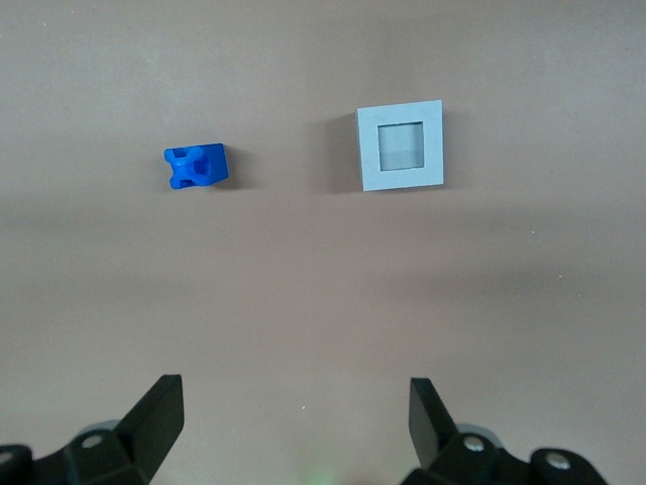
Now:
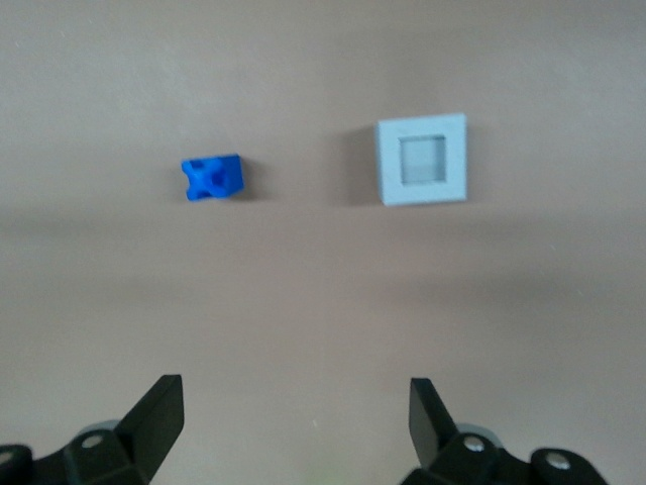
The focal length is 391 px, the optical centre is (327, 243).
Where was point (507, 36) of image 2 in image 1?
[484, 23]
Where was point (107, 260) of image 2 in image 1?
[95, 249]
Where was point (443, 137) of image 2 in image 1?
[421, 124]
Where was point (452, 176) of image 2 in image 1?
[430, 161]
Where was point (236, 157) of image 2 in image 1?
[220, 145]
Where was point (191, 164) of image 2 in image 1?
[173, 152]
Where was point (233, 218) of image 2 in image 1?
[218, 207]
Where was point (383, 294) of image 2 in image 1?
[367, 280]
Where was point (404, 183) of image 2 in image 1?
[383, 169]
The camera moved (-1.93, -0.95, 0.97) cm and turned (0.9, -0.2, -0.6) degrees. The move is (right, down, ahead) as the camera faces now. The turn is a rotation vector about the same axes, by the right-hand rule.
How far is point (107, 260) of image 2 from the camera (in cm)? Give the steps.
Match in image 1: (95, 249)
Lens distortion: small
Without the rotation = (95, 249) rotated by (-0.9, 0.2, 0.6) degrees = (97, 253)
Disparity in x = 97 - 107 = -10 px
Pixels from centre = 97 - 327 = -230 px
Depth = (focal length * move right - pixels from centre * move ahead) / disparity = (391 * (-1.93) - (-230) * 0.97) / (-10) = (-754.63 - (-223.1)) / (-10) = -531.53 / (-10) = 53.2 cm
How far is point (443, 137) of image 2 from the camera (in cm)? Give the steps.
Match in image 1: (421, 124)
Lens distortion: small
Without the rotation = (421, 124) rotated by (-0.9, 0.2, 0.6) degrees = (423, 132)
Disparity in x = 423 - 443 = -20 px
Pixels from centre = 423 - 327 = 96 px
Depth = (focal length * move right - pixels from centre * move ahead) / disparity = (391 * (-1.93) - 96 * 0.97) / (-20) = (-754.63 - 93.12) / (-20) = -847.75 / (-20) = 42.4 cm
